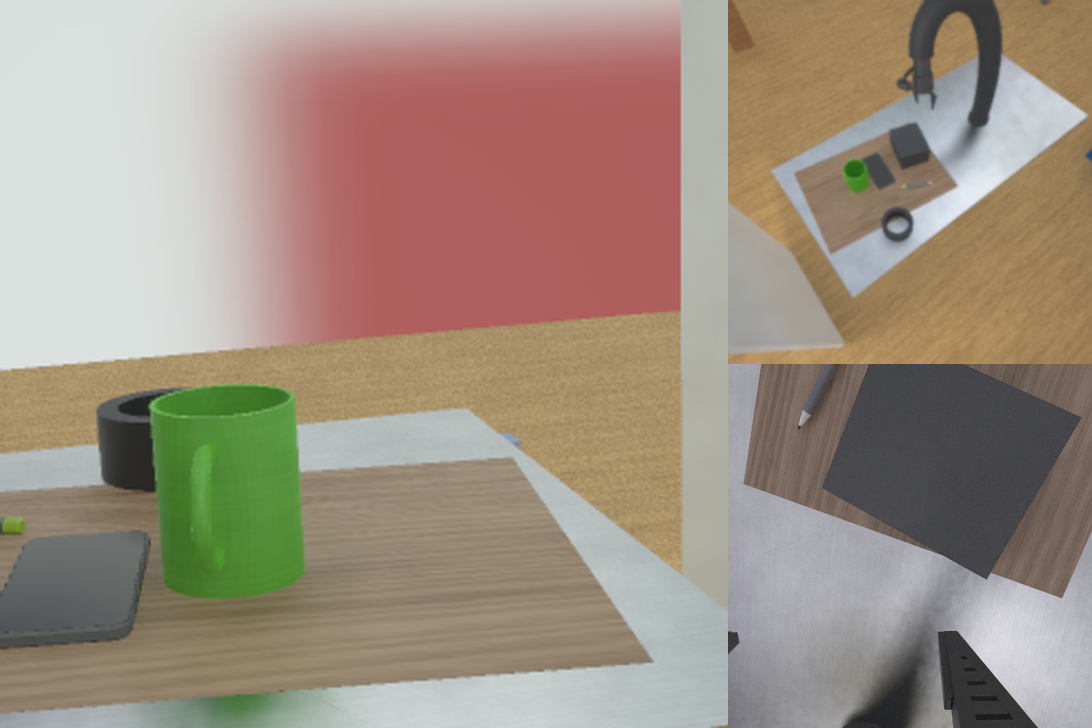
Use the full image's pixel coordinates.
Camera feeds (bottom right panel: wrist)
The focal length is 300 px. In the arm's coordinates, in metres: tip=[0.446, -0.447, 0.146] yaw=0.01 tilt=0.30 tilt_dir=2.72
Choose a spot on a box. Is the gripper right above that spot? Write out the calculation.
Box: pixel (947, 456)
Going straight down, the gripper lands at: (949, 543)
Gap right in the picture: about 0.013 m
Gap up in the picture: about 0.070 m
Picture right, in the arm's axes = (cos(yaw), sin(yaw)) = (cos(0.01), sin(0.01)) = (1.000, 0.010)
Picture up, in the arm's axes = (-sin(yaw), cos(yaw)) = (-0.010, 1.000)
Move = gap right * picture right + gap up * picture up = 0.013 * (1.000, 0.010) + 0.070 * (-0.010, 1.000) = (0.012, 0.070) m
New position = tip + move = (0.446, -0.447) + (0.012, 0.070) = (0.458, -0.377) m
Length of the move = sqrt(0.012^2 + 0.070^2) = 0.071 m
Lined up (within 0.02 m)? 0.071 >= 0.02, so no
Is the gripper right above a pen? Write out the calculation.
Pen: pixel (818, 392)
Going straight down, the gripper lands at: (949, 543)
Gap right in the picture: about -0.129 m
Gap up in the picture: about 0.142 m
Picture right, in the arm's axes = (cos(yaw), sin(yaw)) = (cos(0.01), sin(0.01)) = (1.000, 0.010)
Picture up, in the arm's axes = (-sin(yaw), cos(yaw)) = (-0.010, 1.000)
Move = gap right * picture right + gap up * picture up = -0.129 * (1.000, 0.010) + 0.142 * (-0.010, 1.000) = (-0.130, 0.141) m
New position = tip + move = (0.446, -0.447) + (-0.130, 0.141) = (0.316, -0.306) m
Length of the move = sqrt((-0.130)^2 + 0.141^2) = 0.192 m
Lined up (within 0.02 m)? 0.192 >= 0.02, so no
